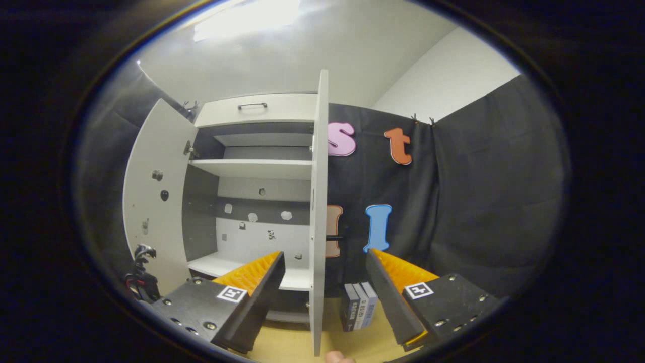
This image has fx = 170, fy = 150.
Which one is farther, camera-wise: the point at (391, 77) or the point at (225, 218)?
The point at (391, 77)
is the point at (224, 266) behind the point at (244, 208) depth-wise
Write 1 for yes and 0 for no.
0
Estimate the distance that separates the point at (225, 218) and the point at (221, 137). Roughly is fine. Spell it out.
Four hundred twenty-nine millimetres
